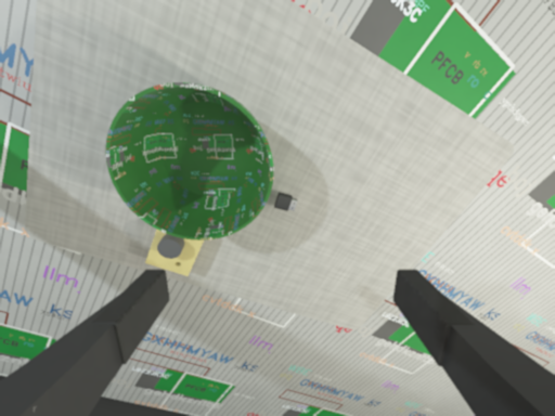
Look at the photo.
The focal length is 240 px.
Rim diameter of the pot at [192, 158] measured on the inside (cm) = 13.4
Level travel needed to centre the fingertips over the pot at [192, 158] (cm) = 6.8
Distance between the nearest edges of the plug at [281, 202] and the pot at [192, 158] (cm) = 3.7
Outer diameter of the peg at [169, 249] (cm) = 2.9
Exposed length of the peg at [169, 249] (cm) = 1.5
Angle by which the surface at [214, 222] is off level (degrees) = 84
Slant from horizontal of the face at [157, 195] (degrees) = 79
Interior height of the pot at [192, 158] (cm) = 7.1
